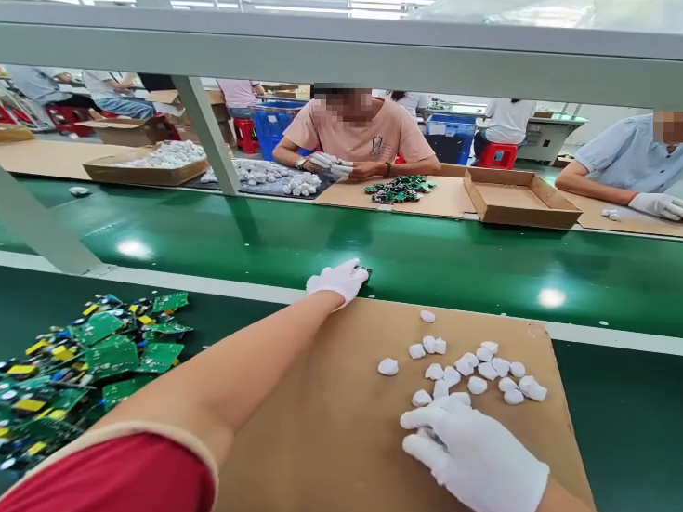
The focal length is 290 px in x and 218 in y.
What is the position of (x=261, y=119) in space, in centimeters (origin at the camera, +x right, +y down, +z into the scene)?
(-84.5, -196.3, 332.7)

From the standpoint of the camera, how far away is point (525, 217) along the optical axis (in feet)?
2.157

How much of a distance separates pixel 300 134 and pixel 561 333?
1.189 m

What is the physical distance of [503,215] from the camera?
0.668 metres

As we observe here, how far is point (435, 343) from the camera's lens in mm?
386

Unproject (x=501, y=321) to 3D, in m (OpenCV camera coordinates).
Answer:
(0.254, 0.141, 0.425)

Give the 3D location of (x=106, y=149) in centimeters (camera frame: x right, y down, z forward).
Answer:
(-87.2, -54.0, 129.9)

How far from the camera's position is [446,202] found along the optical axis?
81.4 centimetres

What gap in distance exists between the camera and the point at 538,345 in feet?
1.265

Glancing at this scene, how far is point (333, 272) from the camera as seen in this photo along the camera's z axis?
53.7 centimetres

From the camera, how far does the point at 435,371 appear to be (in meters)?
0.364

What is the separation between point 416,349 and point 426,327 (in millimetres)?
55

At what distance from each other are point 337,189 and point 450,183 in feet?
1.346

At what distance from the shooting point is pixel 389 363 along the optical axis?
0.381 metres

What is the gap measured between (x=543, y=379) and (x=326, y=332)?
12.26 inches

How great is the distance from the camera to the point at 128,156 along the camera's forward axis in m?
1.179
